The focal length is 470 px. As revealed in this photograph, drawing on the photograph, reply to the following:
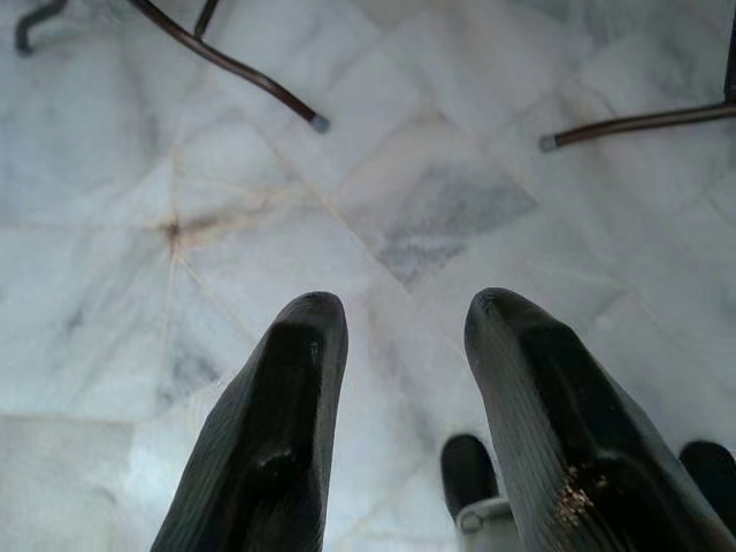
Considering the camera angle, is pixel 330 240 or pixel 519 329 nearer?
pixel 519 329

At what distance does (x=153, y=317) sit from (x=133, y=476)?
0.24m

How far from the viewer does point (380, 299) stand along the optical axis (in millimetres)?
723

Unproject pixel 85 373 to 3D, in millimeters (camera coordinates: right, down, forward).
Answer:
(-460, 156, 739)

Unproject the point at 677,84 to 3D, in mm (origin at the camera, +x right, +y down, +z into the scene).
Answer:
(551, -346, 836)

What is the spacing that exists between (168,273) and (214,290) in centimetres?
9.0

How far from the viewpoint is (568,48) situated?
0.85 meters

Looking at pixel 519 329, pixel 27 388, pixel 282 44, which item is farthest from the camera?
pixel 282 44

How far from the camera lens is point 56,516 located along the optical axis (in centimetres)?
68.5

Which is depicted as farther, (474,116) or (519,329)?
(474,116)

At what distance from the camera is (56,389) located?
2.421 feet

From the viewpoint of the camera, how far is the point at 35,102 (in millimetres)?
901

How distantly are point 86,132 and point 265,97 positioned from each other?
34.9cm

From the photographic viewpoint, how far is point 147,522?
0.67m

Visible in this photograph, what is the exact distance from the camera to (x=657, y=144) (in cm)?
81.2

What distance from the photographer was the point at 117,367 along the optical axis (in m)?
0.73

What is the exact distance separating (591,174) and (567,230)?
125 mm

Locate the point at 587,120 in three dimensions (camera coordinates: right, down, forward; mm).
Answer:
(378, -275, 817)

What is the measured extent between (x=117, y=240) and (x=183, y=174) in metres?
0.16

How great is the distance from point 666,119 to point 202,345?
0.80 m

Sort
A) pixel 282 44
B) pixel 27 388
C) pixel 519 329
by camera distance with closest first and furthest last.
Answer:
1. pixel 519 329
2. pixel 27 388
3. pixel 282 44

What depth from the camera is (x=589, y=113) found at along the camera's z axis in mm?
821

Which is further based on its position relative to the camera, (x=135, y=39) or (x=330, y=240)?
(x=135, y=39)
